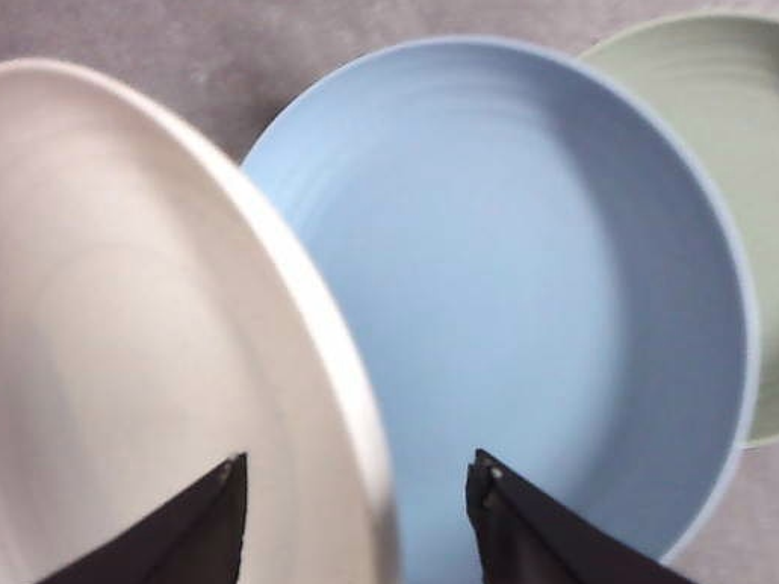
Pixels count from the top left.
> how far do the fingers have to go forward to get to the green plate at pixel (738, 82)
around 217 mm
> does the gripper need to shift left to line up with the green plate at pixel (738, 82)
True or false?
false
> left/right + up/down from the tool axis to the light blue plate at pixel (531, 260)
59 mm right / 13 mm up
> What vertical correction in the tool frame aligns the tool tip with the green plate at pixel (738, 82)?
70 mm up
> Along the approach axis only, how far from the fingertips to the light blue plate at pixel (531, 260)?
around 116 mm
